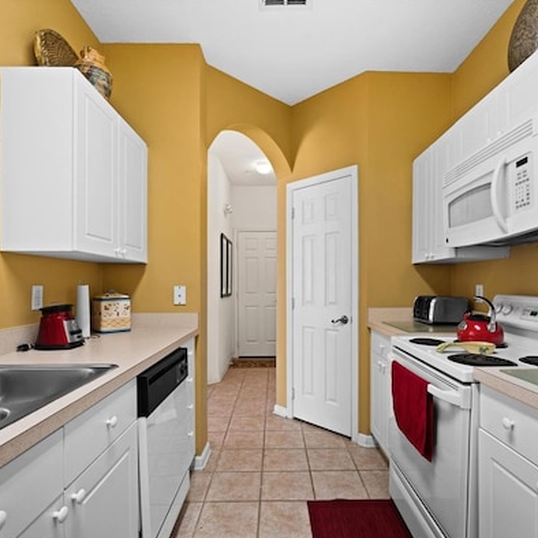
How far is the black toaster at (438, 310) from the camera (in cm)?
255.9
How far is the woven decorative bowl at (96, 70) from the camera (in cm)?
200.5
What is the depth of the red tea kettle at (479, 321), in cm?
186.7
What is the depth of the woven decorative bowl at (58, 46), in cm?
187.5
